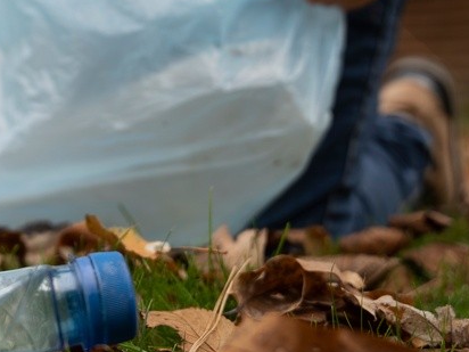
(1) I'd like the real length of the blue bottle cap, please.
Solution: Approx. 35 mm
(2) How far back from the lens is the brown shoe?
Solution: Approx. 1013 mm
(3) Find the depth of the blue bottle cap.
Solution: Approx. 498 mm
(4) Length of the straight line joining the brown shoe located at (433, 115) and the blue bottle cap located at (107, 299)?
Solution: Approx. 586 mm
